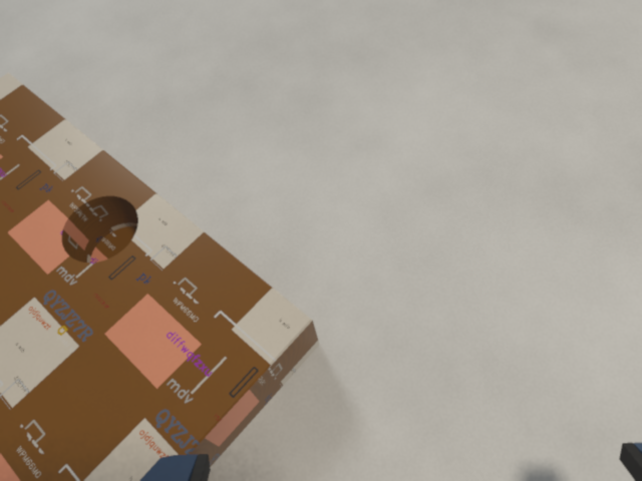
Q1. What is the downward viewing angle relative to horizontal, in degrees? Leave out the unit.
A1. 60

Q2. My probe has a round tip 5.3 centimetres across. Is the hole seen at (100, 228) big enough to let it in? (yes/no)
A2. no

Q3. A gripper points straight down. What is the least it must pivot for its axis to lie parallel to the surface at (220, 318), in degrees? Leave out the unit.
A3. 90

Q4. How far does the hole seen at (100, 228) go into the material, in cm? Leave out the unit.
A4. 2.0

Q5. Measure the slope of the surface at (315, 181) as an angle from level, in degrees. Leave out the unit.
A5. 0

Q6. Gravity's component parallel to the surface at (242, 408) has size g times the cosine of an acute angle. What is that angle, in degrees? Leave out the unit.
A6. 0

